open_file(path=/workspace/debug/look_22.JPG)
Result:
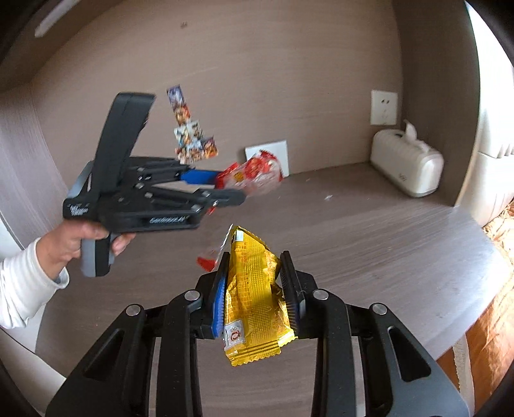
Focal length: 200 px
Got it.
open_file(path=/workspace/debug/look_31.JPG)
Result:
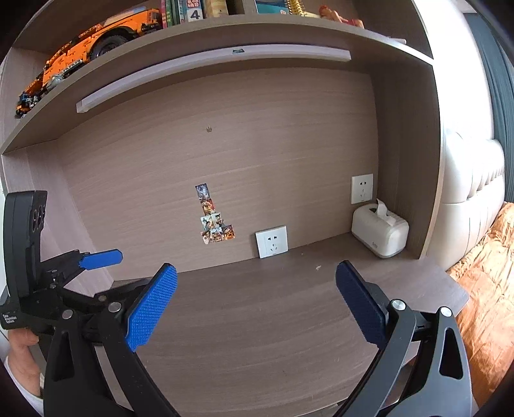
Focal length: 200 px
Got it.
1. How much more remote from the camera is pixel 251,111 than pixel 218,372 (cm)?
15.0 cm.
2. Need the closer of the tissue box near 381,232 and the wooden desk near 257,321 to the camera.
The wooden desk.
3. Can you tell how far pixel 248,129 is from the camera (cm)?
42.4 cm.
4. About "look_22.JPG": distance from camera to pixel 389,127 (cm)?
37.5 cm.
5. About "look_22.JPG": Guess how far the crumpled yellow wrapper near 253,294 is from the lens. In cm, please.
9.1 cm.
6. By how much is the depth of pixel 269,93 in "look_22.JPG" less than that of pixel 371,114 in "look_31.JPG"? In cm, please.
12.8 cm.
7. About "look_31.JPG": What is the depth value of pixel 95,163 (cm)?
37.7 cm.
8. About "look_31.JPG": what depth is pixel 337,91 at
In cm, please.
41.4 cm.
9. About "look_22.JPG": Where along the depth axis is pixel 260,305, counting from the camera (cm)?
8.9 cm.
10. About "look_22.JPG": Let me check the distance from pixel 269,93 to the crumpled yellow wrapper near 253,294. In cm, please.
35.0 cm.
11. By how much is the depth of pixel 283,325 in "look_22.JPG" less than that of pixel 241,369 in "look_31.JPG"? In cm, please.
17.4 cm.
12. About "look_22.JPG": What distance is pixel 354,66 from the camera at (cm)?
28.8 cm.
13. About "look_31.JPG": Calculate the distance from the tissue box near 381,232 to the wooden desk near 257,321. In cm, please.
36.7 cm.
